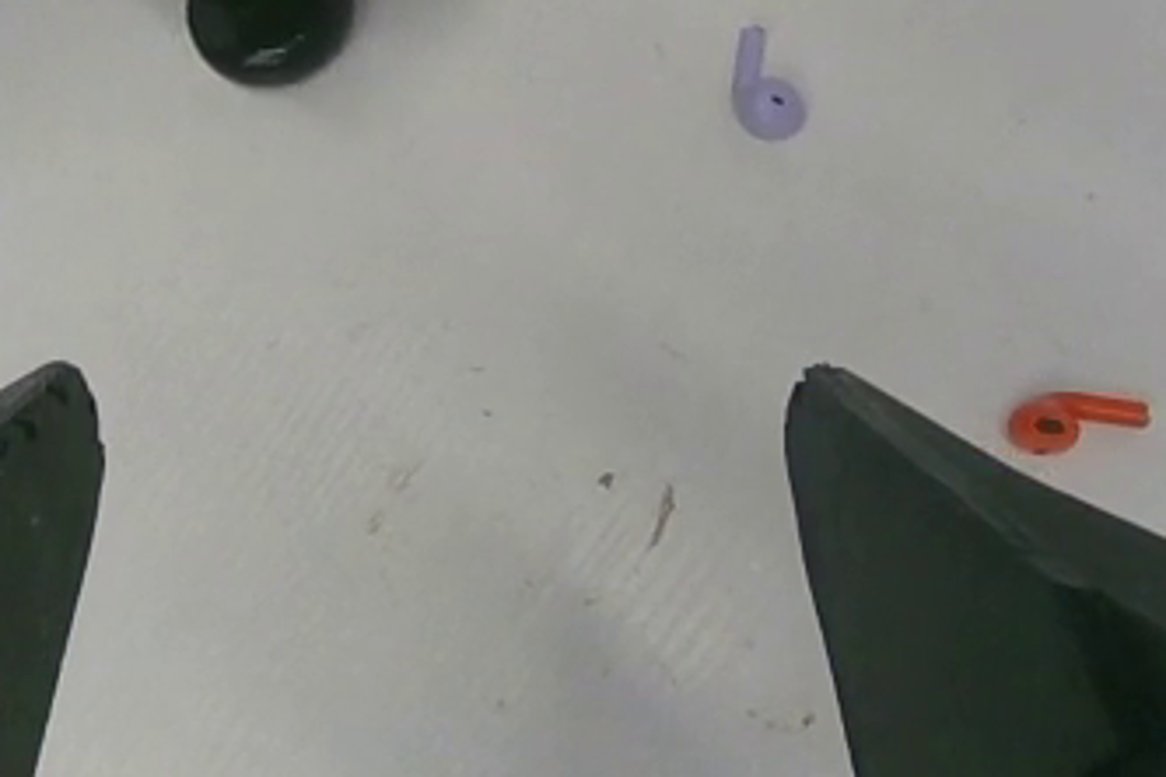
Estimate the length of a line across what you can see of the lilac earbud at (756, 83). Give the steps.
True size ≈ 2.7 cm
Edge pixels: (739, 54), (788, 139)
Apparent size = √((788 - 739)² + (139 - 54)²) = 98 px
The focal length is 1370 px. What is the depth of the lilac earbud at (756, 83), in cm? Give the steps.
Depth = focal length × true size / apparent size = 1370 × 2.7 / 98 = 37.7 cm
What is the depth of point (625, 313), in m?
0.353
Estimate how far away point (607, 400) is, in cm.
34.7
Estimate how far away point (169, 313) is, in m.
0.383
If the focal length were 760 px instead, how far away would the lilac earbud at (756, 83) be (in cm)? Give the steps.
Depth = focal length × true size / apparent size = 760 × 2.7 / 98 = 20.9 cm
